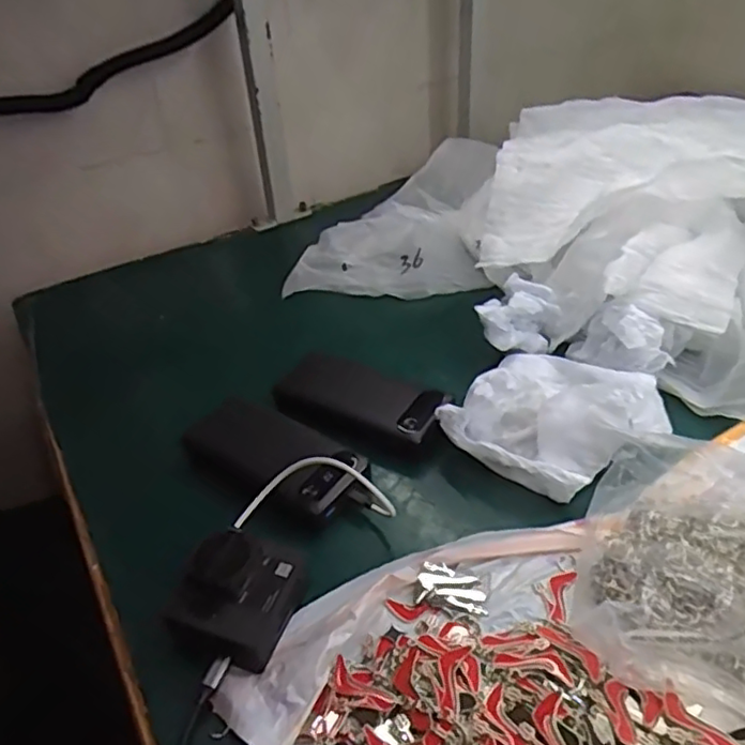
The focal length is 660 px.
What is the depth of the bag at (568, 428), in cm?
53.7
